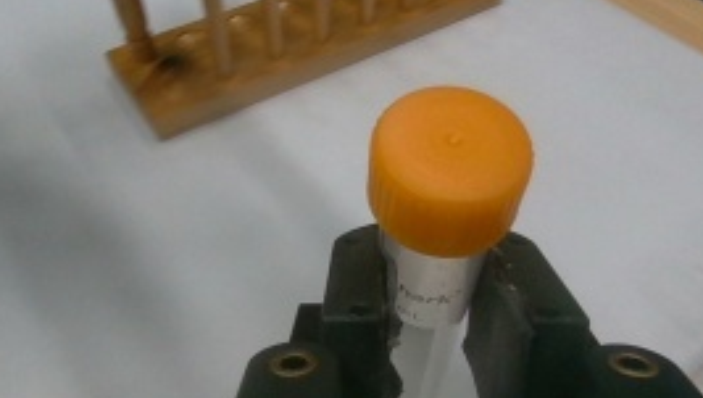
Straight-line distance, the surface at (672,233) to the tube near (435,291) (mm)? The distance of the surface at (672,233) from the tube near (435,291) is about 222 millimetres.
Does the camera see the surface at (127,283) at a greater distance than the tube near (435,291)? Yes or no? Yes
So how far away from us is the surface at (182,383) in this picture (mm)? The distance between the lens and the surface at (182,383) is 213 millimetres.
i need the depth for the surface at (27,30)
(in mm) Along the camera's viewing axis, the surface at (27,30) is 363 millimetres out.
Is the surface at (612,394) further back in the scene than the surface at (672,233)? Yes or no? No
